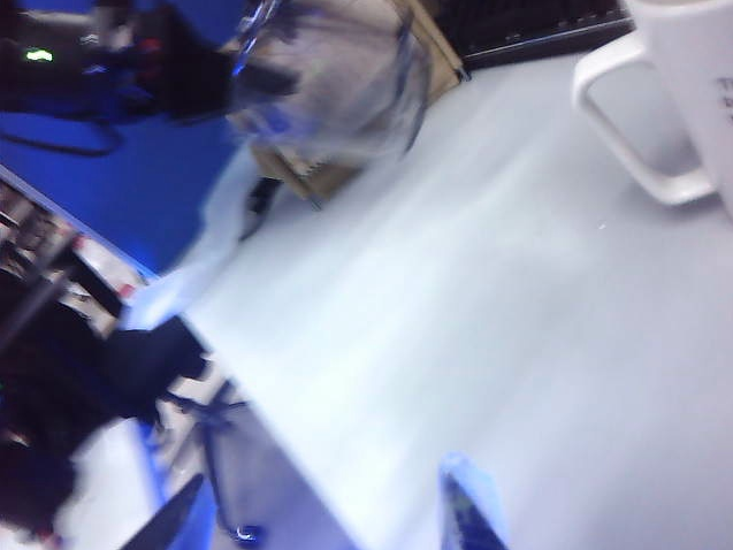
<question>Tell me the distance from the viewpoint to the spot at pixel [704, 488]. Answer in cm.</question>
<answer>17.8 cm</answer>
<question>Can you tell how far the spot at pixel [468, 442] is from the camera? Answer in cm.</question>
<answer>24.9 cm</answer>
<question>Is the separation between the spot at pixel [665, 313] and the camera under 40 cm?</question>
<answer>Yes</answer>
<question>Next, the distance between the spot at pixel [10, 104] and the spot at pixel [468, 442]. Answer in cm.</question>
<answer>30.6 cm</answer>
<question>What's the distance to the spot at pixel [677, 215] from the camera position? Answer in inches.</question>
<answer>9.9 in</answer>
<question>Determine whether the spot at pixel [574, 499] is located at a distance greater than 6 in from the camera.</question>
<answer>Yes</answer>
